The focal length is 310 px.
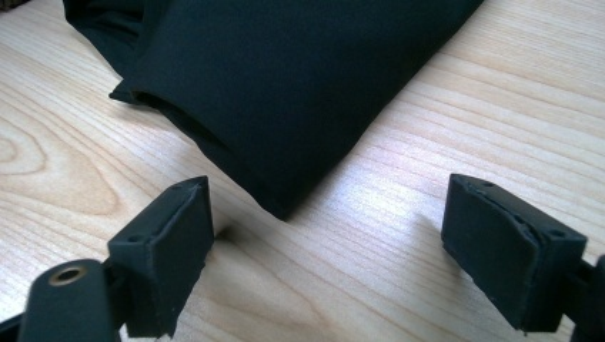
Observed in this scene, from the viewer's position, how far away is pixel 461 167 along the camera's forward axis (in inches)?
4.76

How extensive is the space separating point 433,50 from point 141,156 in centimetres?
13.5

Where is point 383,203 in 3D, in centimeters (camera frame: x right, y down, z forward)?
(3.0, 1.2, 11.4)

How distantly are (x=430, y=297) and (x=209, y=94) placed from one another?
0.296ft

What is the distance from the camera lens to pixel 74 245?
0.348 feet

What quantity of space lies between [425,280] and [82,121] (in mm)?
149

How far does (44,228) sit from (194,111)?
0.079 m

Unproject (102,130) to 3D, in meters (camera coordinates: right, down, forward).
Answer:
(-0.084, -0.017, 0.129)

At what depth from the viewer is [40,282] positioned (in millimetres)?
53

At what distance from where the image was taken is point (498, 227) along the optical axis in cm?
6.9

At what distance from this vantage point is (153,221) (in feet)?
0.215

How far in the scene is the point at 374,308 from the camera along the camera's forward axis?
9.7 centimetres

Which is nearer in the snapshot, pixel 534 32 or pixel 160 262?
pixel 160 262

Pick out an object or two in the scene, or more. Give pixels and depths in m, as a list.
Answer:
- cloth (286, 79): 0.087 m
- table (441, 171): 0.120 m

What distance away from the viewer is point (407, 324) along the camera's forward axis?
9.4 cm

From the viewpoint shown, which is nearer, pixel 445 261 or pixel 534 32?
pixel 445 261

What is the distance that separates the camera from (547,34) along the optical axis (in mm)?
159

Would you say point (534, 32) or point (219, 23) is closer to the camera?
point (219, 23)
